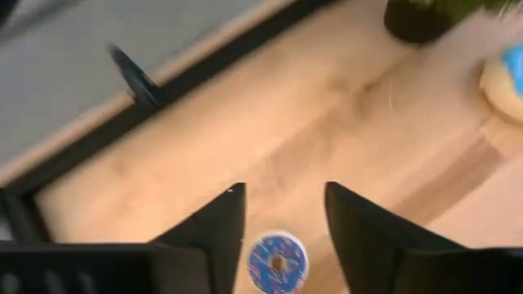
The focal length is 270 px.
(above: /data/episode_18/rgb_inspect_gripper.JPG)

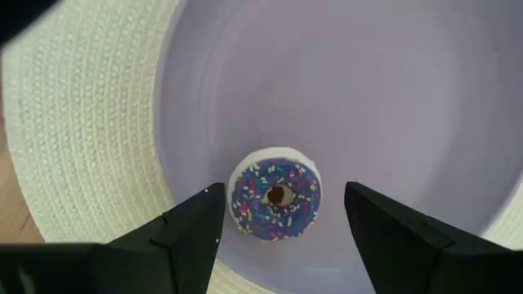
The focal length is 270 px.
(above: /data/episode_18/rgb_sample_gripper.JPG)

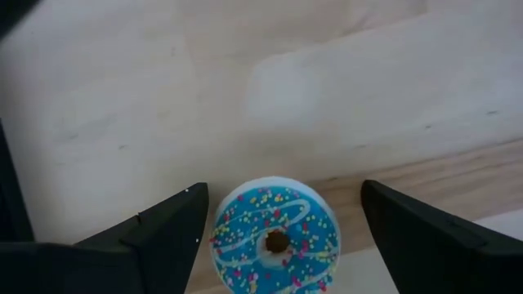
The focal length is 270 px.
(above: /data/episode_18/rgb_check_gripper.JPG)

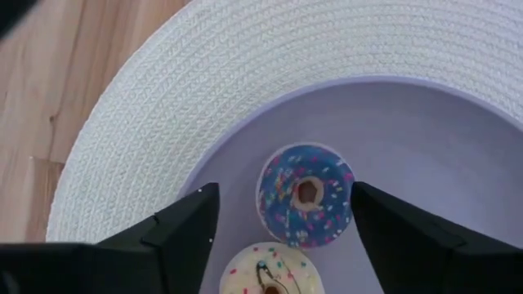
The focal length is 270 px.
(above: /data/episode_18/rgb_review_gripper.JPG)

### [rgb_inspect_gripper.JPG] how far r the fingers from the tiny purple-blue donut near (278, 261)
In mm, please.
The gap is 118 mm.

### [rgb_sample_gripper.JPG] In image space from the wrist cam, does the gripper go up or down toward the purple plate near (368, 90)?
Move the hand up.

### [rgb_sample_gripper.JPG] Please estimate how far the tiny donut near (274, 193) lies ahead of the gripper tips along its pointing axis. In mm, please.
The tiny donut near (274, 193) is 18 mm ahead.

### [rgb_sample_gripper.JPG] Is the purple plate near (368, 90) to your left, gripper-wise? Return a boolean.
False

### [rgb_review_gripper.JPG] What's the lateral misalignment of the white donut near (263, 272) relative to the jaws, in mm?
10 mm left, more or less.

